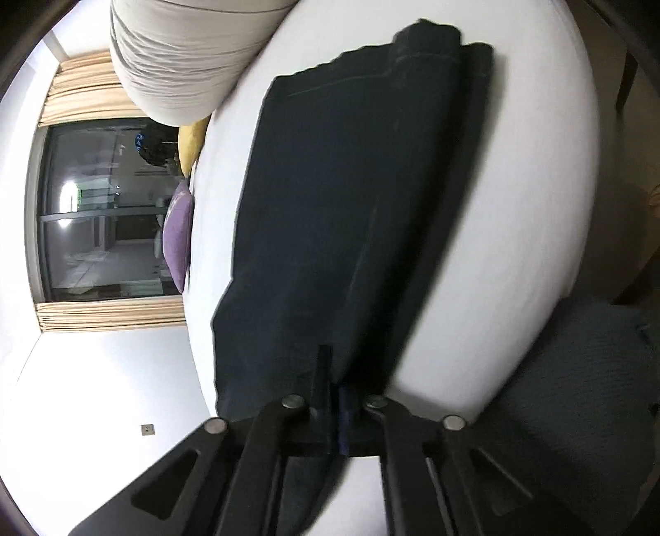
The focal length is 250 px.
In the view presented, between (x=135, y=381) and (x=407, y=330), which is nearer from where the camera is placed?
(x=407, y=330)

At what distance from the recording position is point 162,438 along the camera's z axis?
1.139 meters

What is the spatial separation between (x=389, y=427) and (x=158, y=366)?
7.604 feet

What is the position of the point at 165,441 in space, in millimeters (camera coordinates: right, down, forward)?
(-1048, 992, 1126)

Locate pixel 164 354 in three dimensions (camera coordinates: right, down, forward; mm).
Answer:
(-1506, 634, 1893)

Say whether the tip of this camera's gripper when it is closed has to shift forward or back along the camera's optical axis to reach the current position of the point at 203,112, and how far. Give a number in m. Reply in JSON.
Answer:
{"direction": "forward", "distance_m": 0.414}

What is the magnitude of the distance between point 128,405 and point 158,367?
51.3 centimetres

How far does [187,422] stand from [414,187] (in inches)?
74.81

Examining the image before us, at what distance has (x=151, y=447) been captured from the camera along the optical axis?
1.032 meters

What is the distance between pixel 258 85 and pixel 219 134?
12.72 inches

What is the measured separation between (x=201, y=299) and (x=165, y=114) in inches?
20.79

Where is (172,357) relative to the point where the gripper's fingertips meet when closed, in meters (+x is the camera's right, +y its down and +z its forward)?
(-1.429, 0.615, 1.777)

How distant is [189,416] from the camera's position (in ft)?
4.642

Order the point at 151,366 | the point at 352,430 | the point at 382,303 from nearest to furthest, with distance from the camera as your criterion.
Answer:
the point at 352,430 < the point at 382,303 < the point at 151,366

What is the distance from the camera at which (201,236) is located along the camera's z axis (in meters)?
0.681

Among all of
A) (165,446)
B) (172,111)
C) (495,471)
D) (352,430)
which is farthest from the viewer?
(165,446)

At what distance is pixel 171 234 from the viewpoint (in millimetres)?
949

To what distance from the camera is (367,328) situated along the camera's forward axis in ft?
0.347

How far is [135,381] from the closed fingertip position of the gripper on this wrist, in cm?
214.7

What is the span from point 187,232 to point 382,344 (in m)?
1.074

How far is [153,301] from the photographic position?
2.134m

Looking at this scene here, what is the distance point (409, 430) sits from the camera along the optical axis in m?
0.063

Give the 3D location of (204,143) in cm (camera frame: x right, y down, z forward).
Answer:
(-56.9, -63.7, 91.5)

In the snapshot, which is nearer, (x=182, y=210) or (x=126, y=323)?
(x=182, y=210)

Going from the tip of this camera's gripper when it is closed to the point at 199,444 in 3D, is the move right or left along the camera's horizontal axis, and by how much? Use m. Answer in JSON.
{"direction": "left", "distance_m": 0.038}

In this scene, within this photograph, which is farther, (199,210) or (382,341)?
(199,210)

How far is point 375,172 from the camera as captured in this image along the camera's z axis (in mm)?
90
